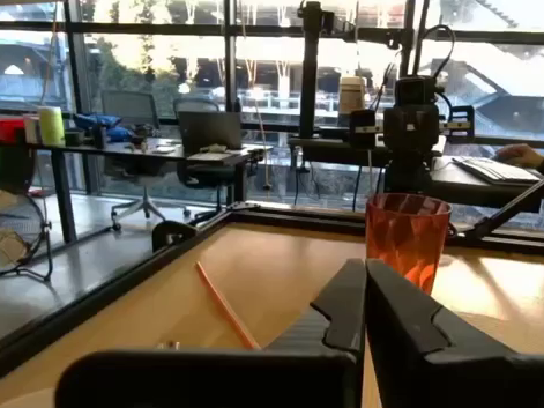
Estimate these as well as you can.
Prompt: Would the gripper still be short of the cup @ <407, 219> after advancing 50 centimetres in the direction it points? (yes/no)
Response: no

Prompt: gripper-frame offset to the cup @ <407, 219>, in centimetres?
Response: right: 8.0 centimetres, down: 8.8 centimetres, forward: 27.7 centimetres

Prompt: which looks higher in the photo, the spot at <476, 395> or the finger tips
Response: the finger tips

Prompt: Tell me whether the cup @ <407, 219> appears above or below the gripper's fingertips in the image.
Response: above

